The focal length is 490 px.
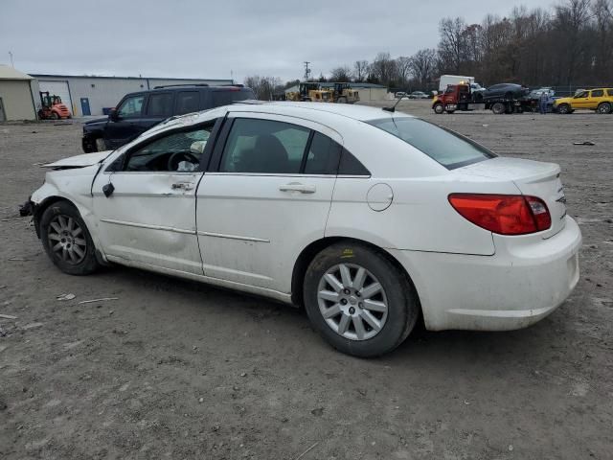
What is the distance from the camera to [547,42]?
78.7 metres

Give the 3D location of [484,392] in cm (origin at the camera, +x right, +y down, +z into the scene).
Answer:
(102, 93, 282)

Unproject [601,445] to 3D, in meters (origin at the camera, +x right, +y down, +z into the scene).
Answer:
(1.42, 1.04, 2.37)

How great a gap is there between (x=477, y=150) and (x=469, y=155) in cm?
28

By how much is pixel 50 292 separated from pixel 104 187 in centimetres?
111

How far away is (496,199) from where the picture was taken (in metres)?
2.70

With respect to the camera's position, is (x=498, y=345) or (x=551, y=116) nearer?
(x=498, y=345)

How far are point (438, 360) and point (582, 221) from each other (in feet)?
13.8

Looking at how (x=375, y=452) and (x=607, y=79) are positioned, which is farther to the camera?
(x=607, y=79)

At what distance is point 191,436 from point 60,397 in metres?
0.91

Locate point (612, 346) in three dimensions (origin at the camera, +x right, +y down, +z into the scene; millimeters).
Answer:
(2026, 770, 3244)

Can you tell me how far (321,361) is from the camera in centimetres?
320

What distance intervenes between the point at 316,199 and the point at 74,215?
2.70 metres

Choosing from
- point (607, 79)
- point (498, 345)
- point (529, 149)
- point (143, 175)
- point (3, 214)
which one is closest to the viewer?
point (498, 345)

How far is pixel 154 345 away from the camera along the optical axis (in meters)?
3.45

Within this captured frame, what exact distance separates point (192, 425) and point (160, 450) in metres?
0.23

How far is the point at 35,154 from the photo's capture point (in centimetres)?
1712

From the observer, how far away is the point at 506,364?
10.2ft

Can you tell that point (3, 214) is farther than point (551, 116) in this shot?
No

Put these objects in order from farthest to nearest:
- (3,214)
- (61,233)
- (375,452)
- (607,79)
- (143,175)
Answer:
(607,79), (3,214), (61,233), (143,175), (375,452)

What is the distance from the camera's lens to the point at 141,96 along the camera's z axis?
11438 millimetres

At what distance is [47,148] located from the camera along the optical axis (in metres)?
19.6

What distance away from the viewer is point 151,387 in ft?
9.63
